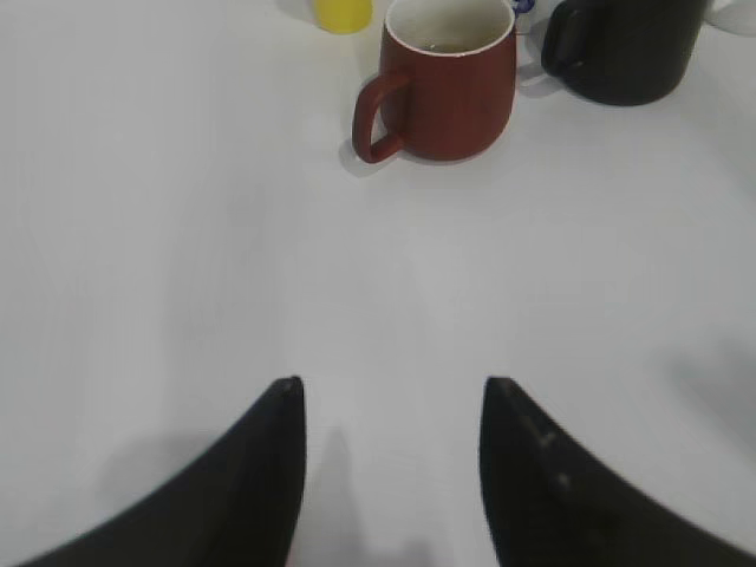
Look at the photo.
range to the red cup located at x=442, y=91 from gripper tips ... 27 cm
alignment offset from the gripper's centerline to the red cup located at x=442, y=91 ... 3 cm right; 5 cm up
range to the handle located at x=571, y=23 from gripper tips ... 34 cm
